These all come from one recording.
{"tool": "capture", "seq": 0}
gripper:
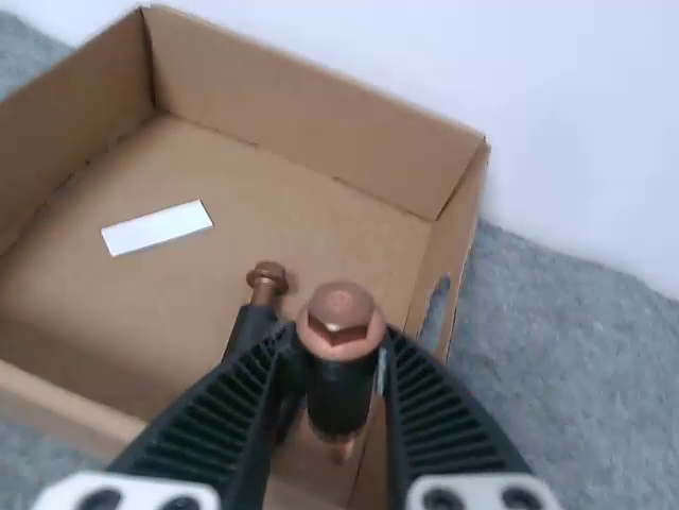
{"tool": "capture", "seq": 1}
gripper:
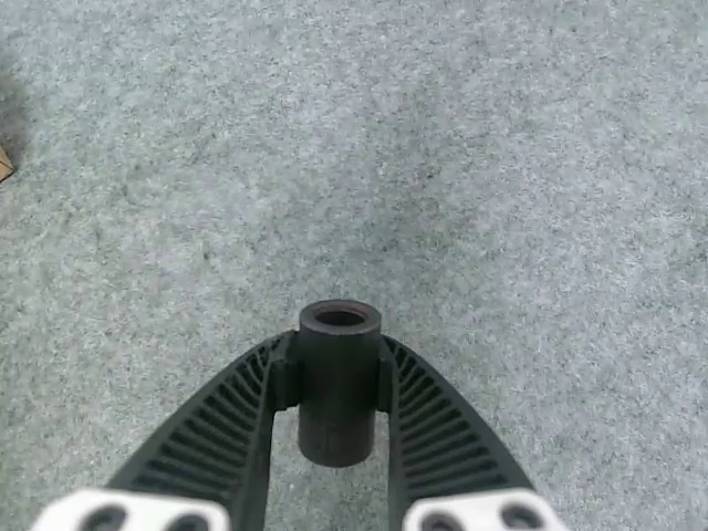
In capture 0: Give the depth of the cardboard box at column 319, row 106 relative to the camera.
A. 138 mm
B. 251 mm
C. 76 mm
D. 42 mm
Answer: B.
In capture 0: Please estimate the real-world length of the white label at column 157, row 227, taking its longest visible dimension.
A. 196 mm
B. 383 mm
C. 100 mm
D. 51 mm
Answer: D.
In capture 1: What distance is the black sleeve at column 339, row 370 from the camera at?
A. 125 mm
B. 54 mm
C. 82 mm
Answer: A.
